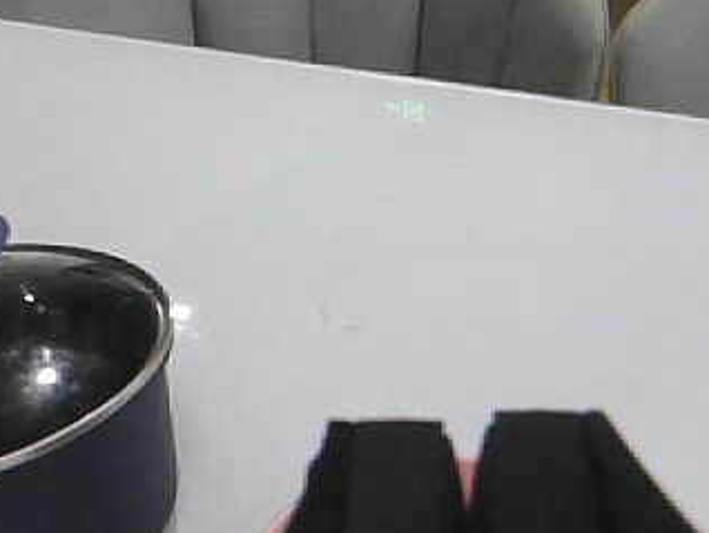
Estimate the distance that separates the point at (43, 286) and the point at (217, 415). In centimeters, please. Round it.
The distance is about 11 centimeters.
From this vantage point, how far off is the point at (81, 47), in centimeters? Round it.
Roughly 108 centimeters.
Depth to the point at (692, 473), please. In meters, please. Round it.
I'd estimate 0.50 meters.
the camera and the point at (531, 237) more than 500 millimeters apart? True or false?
true
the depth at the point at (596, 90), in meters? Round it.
1.09 meters from the camera.
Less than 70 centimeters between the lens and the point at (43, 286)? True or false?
true
